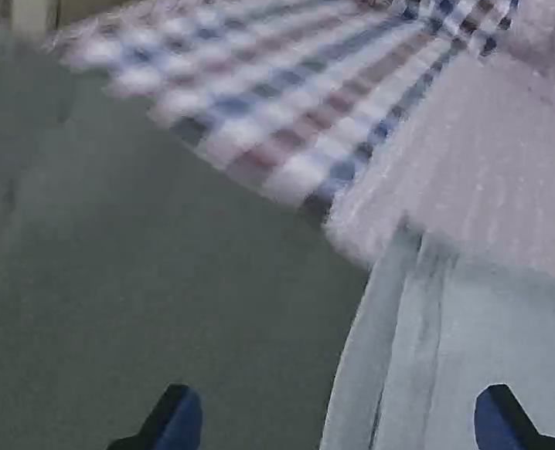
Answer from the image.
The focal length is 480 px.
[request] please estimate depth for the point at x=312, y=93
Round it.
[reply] About 43 cm.
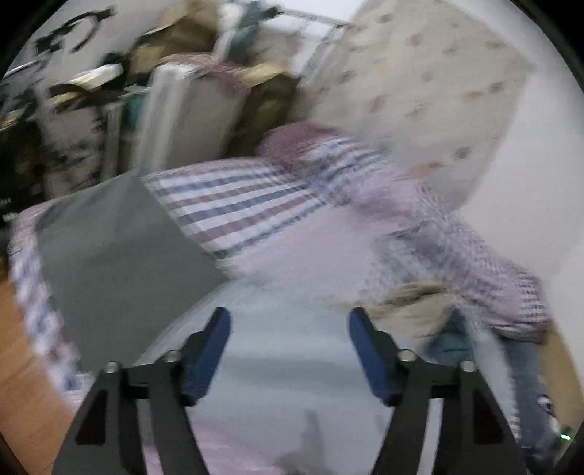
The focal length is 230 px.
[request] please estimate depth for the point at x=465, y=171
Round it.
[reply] About 94 cm.
